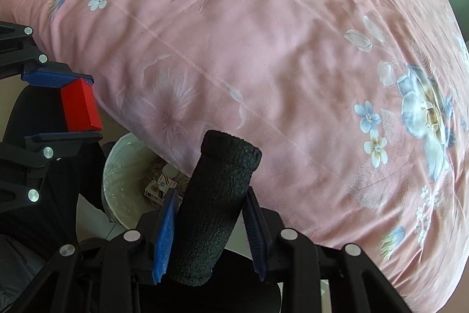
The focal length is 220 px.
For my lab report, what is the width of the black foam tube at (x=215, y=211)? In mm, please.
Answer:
30 mm
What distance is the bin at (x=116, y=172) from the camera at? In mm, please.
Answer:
475 mm
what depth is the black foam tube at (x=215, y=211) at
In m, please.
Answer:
0.103 m
